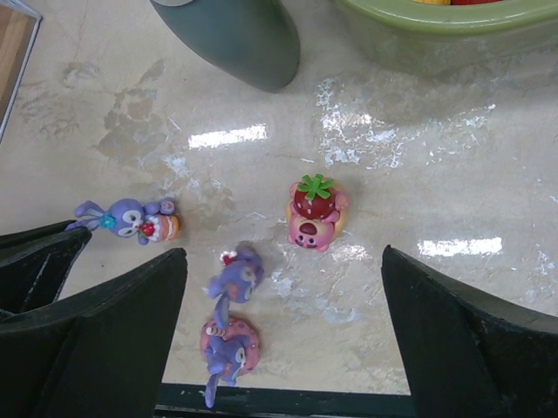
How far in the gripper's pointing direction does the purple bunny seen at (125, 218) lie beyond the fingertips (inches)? Approx. 4 in.
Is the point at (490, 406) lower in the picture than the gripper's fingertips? Yes.
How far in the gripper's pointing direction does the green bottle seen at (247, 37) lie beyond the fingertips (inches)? Approx. 5 in.
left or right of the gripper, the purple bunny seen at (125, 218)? Left.
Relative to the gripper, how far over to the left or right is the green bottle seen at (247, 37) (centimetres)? 2 cm left.
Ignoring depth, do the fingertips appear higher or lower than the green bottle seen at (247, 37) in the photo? Lower.
